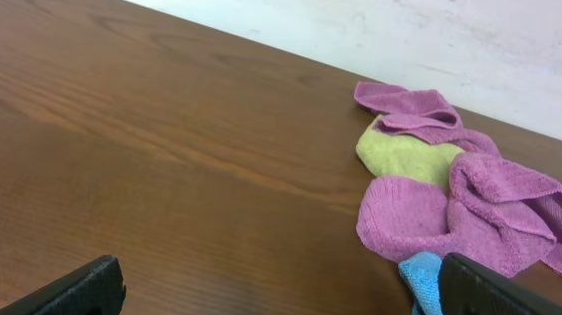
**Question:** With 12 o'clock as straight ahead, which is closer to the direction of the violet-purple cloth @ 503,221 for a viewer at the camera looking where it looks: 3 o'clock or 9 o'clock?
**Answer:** 3 o'clock.

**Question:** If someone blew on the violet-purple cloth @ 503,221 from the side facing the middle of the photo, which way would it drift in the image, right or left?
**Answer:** Right.

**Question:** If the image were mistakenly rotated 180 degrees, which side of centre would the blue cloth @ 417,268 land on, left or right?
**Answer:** Left.

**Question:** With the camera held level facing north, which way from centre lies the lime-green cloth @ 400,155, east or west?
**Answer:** East.

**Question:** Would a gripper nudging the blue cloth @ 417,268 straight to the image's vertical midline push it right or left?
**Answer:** Left.

